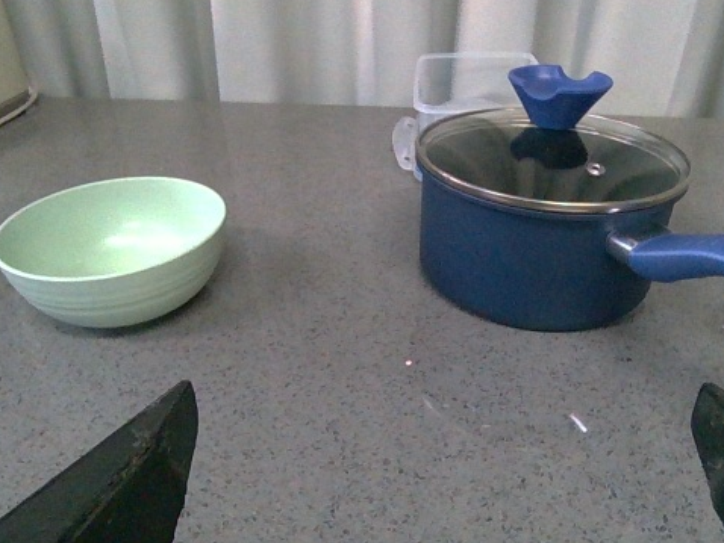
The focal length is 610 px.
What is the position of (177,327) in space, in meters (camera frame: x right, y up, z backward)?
(-0.113, -0.034, -0.375)

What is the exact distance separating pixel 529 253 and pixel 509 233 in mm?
16

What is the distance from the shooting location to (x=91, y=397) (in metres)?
0.326

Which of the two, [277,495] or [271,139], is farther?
[271,139]

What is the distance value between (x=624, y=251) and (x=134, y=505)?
0.955ft

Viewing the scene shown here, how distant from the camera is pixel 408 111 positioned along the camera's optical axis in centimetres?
74.4

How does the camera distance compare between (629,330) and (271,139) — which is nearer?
(629,330)

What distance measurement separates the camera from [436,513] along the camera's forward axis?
0.849 feet

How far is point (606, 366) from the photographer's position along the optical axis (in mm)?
337

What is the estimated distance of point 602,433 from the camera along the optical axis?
294 mm

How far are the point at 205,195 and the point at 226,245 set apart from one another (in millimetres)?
58

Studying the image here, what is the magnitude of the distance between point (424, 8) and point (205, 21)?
28.3cm

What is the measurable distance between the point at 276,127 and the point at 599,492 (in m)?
0.553

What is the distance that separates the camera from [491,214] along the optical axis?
1.090 feet

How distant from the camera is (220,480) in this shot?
0.277m

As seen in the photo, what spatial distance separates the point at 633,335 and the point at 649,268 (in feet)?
0.240

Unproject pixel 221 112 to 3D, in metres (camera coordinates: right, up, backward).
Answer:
(-0.174, 0.199, -0.756)

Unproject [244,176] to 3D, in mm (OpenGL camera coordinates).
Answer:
(-112, 92, -582)

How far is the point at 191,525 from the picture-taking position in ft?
0.847

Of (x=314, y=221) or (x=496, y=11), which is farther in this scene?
(x=496, y=11)

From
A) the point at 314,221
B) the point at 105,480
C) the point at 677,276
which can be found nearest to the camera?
the point at 105,480

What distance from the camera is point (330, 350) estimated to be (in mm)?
355

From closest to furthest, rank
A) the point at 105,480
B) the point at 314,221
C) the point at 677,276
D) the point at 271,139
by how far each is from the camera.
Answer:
1. the point at 105,480
2. the point at 677,276
3. the point at 314,221
4. the point at 271,139
